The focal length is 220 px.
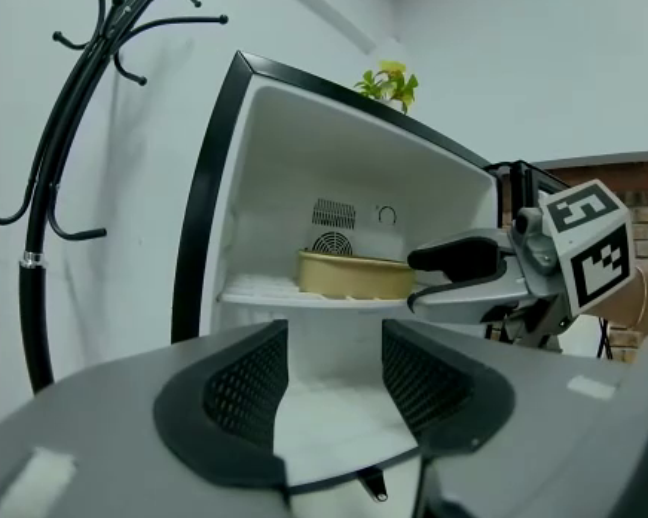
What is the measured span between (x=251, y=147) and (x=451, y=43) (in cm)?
123.1

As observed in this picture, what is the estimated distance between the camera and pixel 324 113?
0.625 ft

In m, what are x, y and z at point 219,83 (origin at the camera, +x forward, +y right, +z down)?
(0.502, -0.319, -0.497)

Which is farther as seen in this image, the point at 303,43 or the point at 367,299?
the point at 303,43

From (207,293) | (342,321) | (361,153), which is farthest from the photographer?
(342,321)

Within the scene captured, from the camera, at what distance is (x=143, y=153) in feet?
1.424

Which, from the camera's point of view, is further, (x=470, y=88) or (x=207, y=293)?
(x=470, y=88)

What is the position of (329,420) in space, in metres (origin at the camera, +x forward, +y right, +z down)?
(0.346, 0.006, 0.271)

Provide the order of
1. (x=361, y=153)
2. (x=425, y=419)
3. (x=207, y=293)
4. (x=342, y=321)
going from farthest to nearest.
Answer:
(x=342, y=321) → (x=361, y=153) → (x=207, y=293) → (x=425, y=419)

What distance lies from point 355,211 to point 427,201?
5.78 inches

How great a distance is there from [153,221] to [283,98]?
0.488 meters

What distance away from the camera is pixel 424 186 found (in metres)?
0.360

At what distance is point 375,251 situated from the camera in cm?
45.7

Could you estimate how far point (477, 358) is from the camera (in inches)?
2.30

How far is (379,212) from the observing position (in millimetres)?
453

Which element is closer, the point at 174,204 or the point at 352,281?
the point at 352,281

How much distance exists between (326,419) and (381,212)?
39.8cm

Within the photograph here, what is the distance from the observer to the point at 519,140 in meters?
0.565

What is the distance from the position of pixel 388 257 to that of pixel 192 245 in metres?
0.395

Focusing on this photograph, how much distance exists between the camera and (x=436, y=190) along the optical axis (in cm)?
36.5

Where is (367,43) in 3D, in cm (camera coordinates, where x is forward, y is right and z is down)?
(81.0, 21.4, -108.8)

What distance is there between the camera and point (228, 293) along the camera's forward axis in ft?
0.685

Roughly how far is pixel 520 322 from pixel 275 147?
0.341 m
